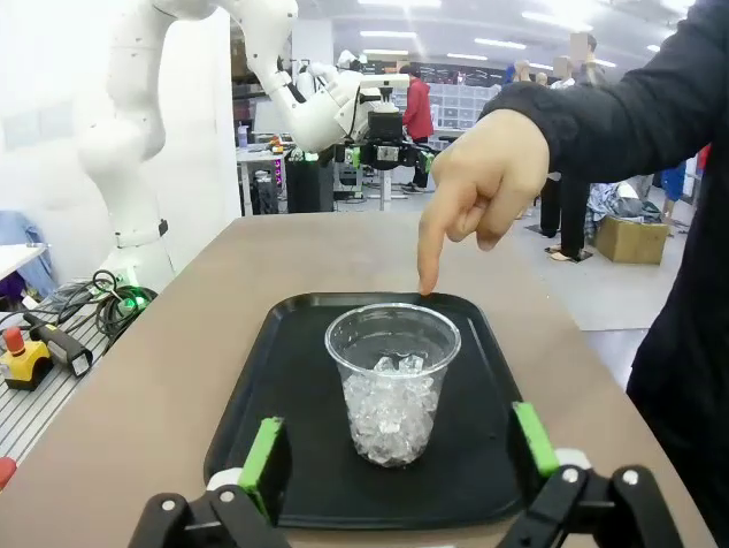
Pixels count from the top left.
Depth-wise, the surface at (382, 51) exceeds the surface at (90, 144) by 4819 mm.
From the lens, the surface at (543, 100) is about 262 mm away.
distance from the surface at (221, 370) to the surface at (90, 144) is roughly 495 mm
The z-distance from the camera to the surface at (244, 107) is 4457 mm.
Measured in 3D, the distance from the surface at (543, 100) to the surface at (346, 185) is 4083 mm.
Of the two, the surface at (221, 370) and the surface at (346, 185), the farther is the surface at (346, 185).
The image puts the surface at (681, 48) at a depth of 318 mm.
